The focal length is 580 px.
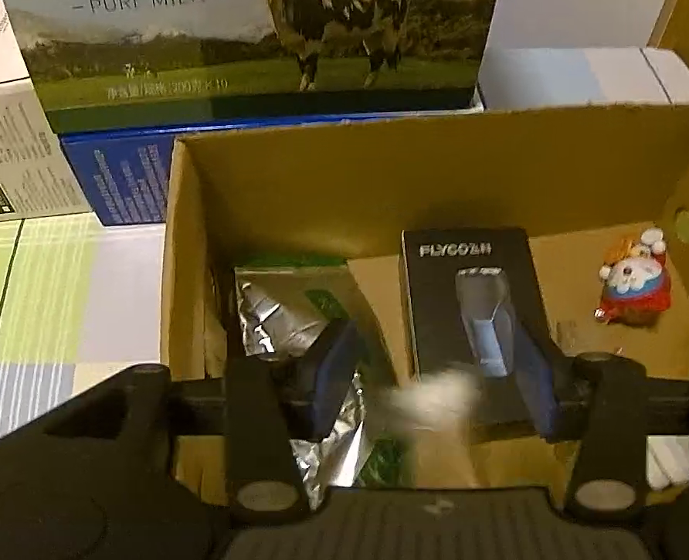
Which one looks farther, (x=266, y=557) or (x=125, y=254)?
(x=125, y=254)

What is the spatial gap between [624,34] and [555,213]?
1.228 ft

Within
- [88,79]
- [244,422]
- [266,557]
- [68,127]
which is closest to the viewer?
[266,557]

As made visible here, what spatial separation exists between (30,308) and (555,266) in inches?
14.80

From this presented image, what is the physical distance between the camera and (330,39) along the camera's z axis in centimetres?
29.0

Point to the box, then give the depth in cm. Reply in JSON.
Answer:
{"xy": [439, 174], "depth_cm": 32.3}

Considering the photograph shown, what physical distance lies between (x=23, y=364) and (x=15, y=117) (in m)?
0.161

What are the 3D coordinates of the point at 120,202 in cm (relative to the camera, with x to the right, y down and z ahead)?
(-16.0, -4.9, 38.5)

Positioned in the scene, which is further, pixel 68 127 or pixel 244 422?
pixel 68 127

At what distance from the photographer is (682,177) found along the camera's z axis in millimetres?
355

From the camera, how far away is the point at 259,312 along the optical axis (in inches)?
12.91

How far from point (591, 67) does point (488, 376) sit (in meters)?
0.374

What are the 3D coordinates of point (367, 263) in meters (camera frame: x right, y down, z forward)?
(0.015, -0.011, 0.388)

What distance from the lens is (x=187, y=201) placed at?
0.892 feet

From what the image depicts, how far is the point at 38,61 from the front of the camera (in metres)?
0.279

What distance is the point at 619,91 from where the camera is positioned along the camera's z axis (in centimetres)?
49.1

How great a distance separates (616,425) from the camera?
0.248ft

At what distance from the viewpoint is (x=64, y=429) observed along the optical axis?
0.081m
